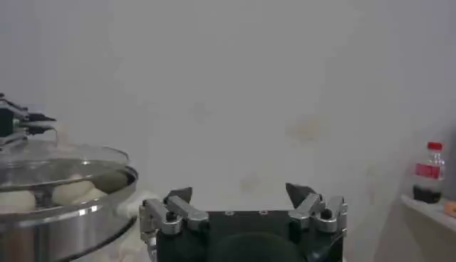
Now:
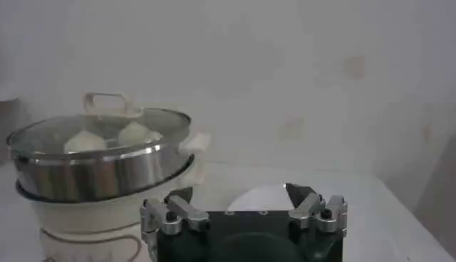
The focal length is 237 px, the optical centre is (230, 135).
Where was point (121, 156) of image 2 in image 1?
[45, 221]
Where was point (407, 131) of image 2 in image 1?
[355, 191]
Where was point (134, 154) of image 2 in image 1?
[61, 218]
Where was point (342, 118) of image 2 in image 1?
[297, 177]
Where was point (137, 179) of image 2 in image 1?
[63, 248]
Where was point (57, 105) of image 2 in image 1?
out of view
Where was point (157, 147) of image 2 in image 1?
[94, 207]
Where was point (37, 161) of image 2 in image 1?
out of view
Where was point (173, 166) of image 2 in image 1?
[111, 230]
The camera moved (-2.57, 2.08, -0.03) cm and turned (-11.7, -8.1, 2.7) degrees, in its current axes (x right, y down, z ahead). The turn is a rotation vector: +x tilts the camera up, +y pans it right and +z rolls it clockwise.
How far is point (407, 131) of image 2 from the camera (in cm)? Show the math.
In image 1: (355, 191)
Lens distortion: small
With the camera's turn undone = (355, 191) rotated by (11.7, 8.1, -2.7) degrees = (399, 137)
Parallax in x = 399 − 407 = -8 px, too small to triangulate
Depth by eye ≈ 70.4 cm
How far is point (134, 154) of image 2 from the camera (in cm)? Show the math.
In image 1: (61, 218)
Lens distortion: small
With the camera's turn undone = (61, 218) rotated by (11.7, 8.1, -2.7) degrees = (116, 168)
Parallax in x = 116 − 134 = -18 px
Pixels from centre = 116 − 230 = -114 px
Depth = (focal length × move right − pixels from centre × move ahead) ÷ parallax = (237 × (-2.57) − (-114) × (-0.03)) ÷ (-18) = (-609.09 − 3.42) ÷ (-18) = -612.51 ÷ (-18) = 34.0 cm
